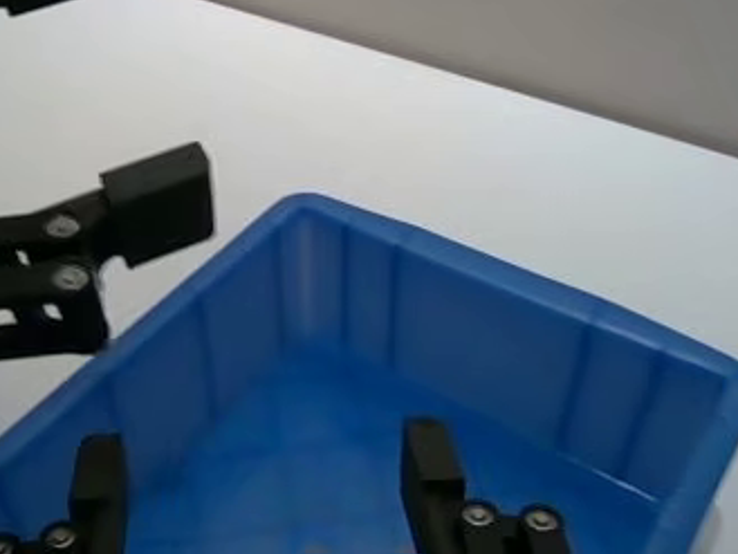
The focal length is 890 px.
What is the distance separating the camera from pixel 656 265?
43.7 cm

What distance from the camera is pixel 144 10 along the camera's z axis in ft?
2.07

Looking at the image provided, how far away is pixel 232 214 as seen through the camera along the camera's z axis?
458mm

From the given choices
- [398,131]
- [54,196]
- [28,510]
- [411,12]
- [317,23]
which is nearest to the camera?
[28,510]

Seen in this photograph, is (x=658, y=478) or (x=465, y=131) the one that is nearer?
(x=658, y=478)

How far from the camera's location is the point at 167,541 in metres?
0.31

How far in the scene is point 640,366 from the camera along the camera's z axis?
0.30 metres

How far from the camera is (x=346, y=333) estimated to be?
0.37m

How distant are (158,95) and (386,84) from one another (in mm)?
144

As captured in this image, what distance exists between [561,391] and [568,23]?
0.878 feet

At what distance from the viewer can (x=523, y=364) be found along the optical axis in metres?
0.33

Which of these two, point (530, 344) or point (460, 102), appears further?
point (460, 102)

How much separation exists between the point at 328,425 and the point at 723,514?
144 millimetres

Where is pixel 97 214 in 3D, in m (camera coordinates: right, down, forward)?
(-0.044, -0.010, 0.140)

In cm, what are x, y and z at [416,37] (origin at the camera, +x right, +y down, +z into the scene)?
(3.0, -15.6, 57.6)

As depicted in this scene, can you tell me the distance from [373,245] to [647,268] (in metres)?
0.16

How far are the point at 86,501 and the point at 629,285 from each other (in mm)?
327

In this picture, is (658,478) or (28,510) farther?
(658,478)

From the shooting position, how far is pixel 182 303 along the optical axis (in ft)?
0.99

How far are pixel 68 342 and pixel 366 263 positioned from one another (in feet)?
0.69

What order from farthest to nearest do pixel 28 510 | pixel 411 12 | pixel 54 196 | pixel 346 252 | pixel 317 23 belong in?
pixel 317 23 > pixel 411 12 > pixel 54 196 > pixel 346 252 > pixel 28 510

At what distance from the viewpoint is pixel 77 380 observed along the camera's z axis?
275mm

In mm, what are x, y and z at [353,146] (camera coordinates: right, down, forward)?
(-10, -74, 505)
